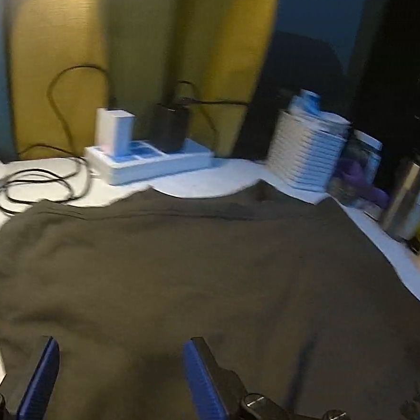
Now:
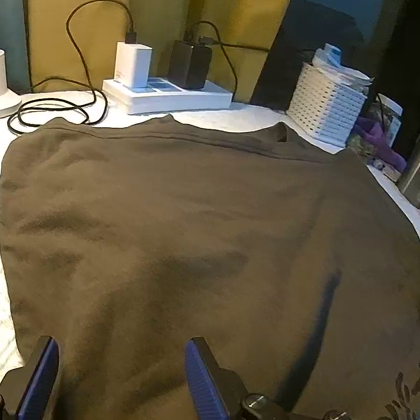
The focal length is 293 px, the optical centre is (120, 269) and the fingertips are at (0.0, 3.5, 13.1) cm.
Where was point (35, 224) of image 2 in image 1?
[28, 318]
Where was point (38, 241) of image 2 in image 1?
[31, 331]
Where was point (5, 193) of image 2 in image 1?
out of view
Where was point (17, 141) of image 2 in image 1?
[6, 228]
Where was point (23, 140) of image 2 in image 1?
[11, 227]
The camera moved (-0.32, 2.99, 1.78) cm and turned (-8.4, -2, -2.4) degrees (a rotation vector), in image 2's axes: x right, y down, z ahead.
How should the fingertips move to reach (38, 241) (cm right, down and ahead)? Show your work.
In image 1: (31, 331)
Lens distortion: too large to triangulate
Depth by eye ~ 16.8 cm
Right of the camera ~ -4.9 cm
Down from the camera ~ -1.7 cm
From the fingertips = (right, down, depth) - fingertips = (-4.9, -1.7, 16.8) - (0.0, 3.5, 13.1) = (-4.9, -5.2, 3.7) cm
Would closing now pinch that exact spot? no
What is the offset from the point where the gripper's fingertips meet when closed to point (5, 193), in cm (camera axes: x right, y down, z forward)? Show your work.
In image 1: out of view, so can't triangulate
Depth by eye ~ 19.4 cm
Right of the camera ~ -8.3 cm
Down from the camera ~ -5.5 cm
From the fingertips = (right, down, depth) - fingertips = (-8.3, -5.5, 19.4) - (0.0, 3.5, 13.1) = (-8.3, -9.0, 6.3) cm
Would closing now pinch that exact spot? no
